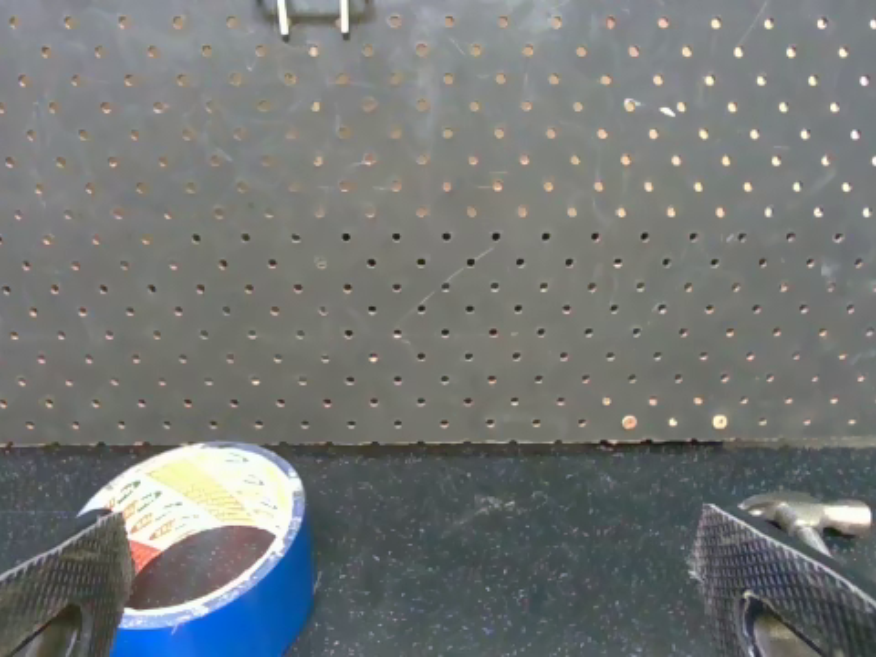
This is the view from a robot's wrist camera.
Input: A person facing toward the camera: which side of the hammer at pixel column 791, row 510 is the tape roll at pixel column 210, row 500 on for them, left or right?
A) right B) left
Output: A) right
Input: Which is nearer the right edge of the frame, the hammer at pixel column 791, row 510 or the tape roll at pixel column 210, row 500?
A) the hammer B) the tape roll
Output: A) the hammer
